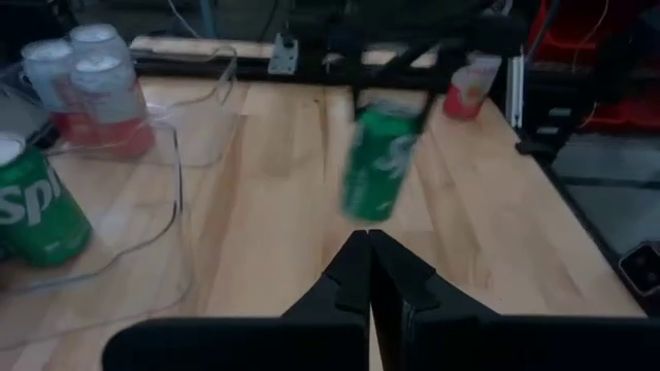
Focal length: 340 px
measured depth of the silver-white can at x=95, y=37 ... 43.8 centimeters
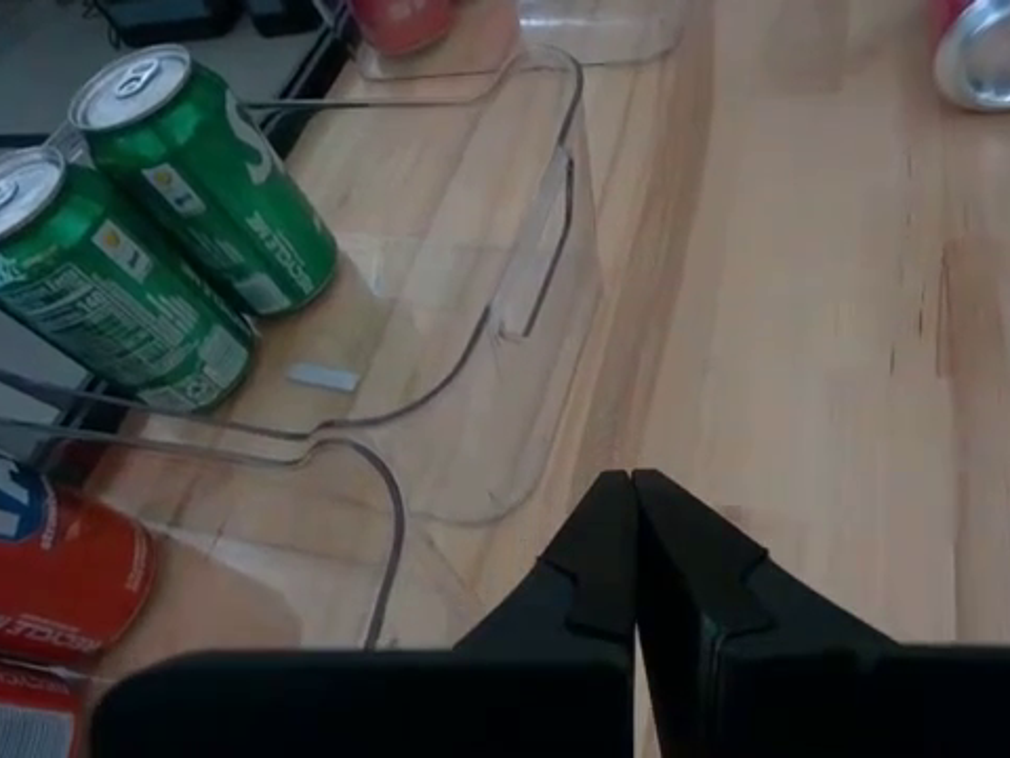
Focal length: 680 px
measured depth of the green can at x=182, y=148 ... 27.6 centimeters
